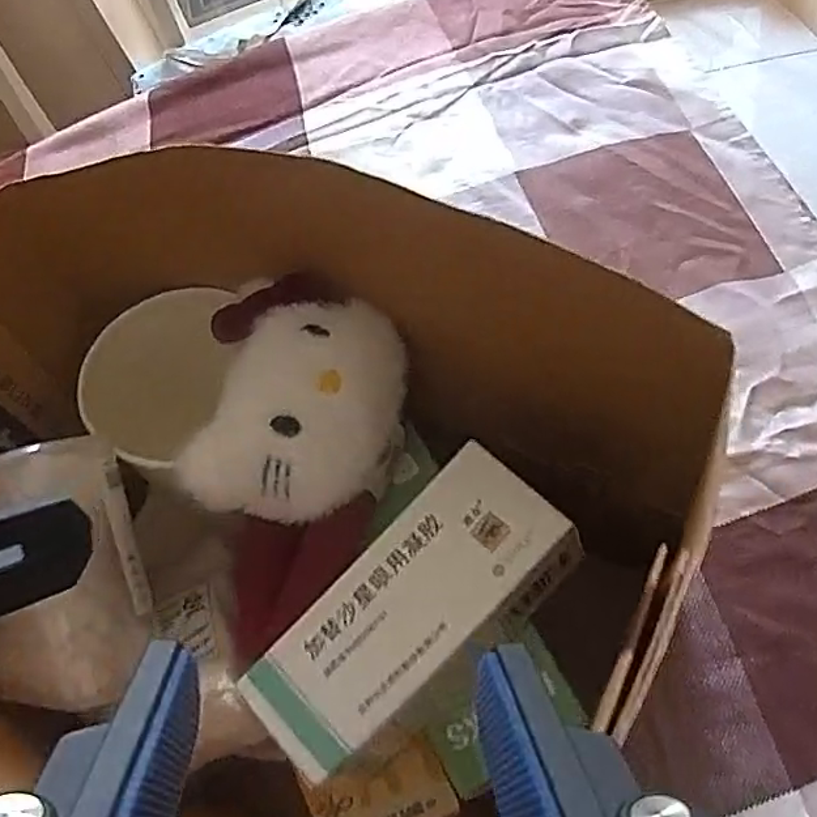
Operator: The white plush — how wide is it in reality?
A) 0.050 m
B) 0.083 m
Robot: A)
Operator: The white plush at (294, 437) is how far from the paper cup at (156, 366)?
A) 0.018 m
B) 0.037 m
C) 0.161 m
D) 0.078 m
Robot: D)
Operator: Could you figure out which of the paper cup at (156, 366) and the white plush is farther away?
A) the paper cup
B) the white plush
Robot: A)
